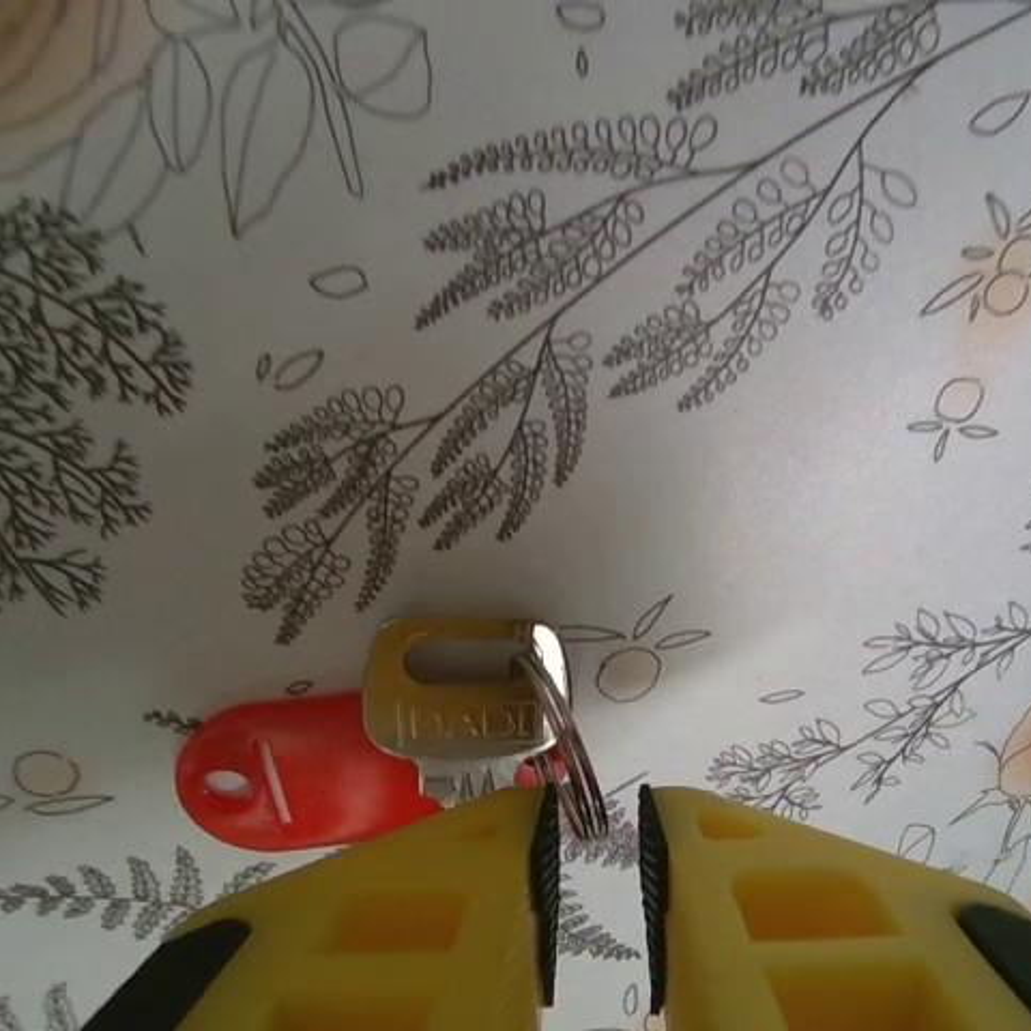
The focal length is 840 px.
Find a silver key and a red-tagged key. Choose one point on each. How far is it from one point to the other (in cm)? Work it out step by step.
Silver key: at (469, 731), depth ≈ 10.0 cm
Red-tagged key: at (284, 774), depth ≈ 10.5 cm
Gap in the image plane ≈ 2.5 cm
Depth gap = 10.5 − 10.0 = 0.5 cm
Distance = √(gap in the image plane² + depth gap²) = √(2.5² + 0.5²) = 2.5 cm
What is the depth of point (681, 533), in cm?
10.1
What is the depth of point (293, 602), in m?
0.098
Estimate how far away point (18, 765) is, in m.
0.102
